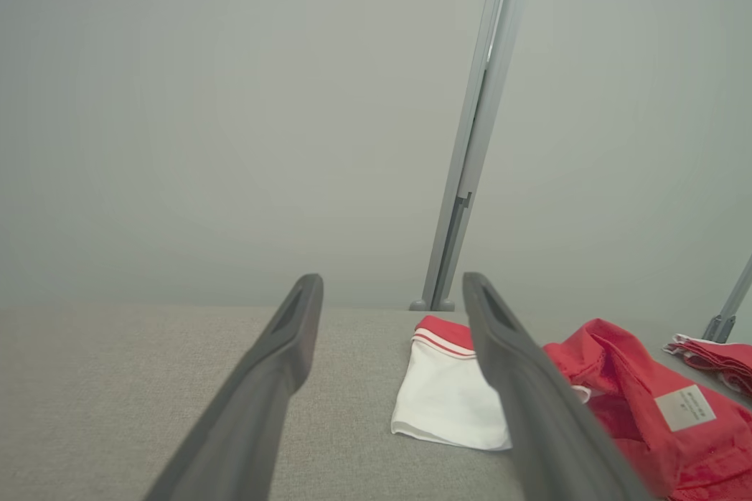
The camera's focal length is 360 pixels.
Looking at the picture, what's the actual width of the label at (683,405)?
31mm

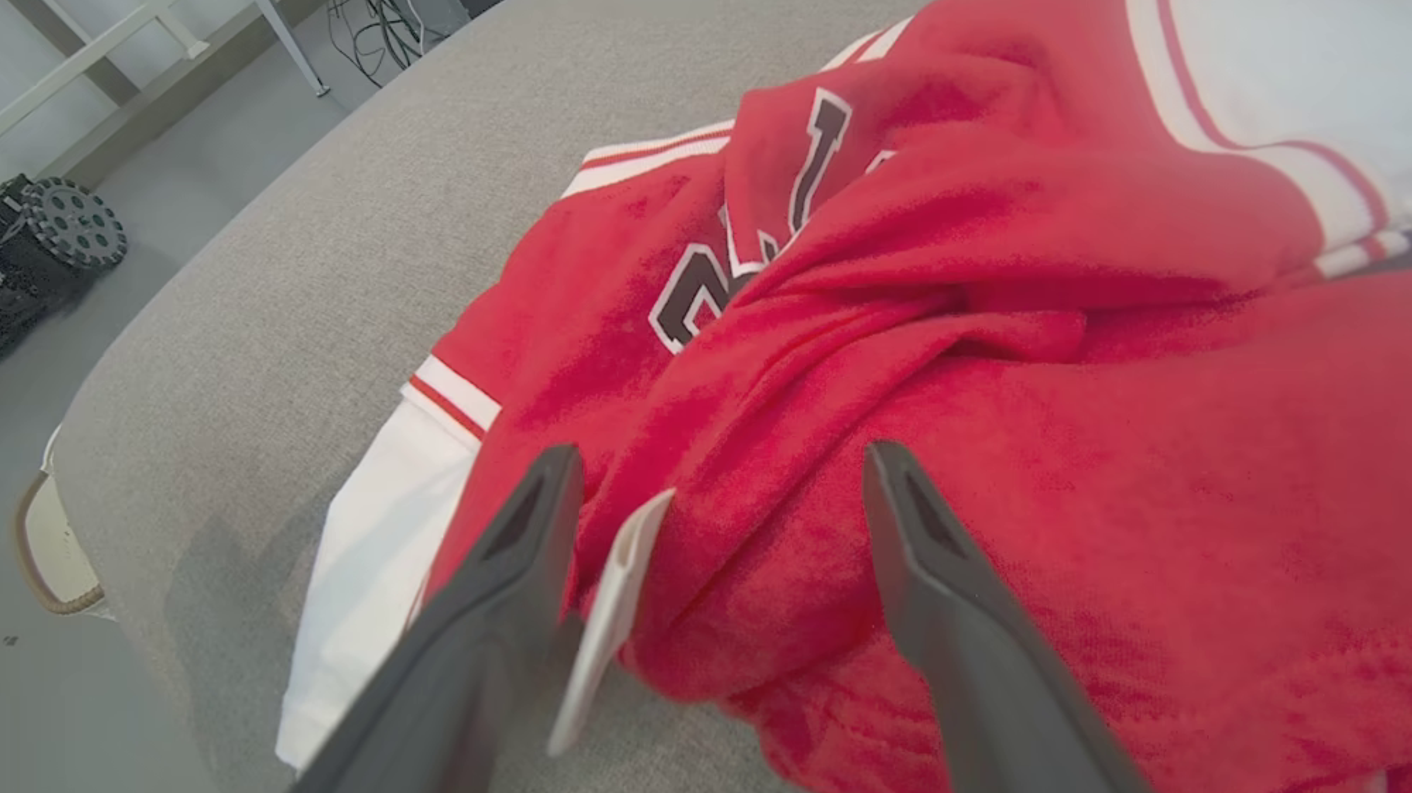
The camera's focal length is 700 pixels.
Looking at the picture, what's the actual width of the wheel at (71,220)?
152mm

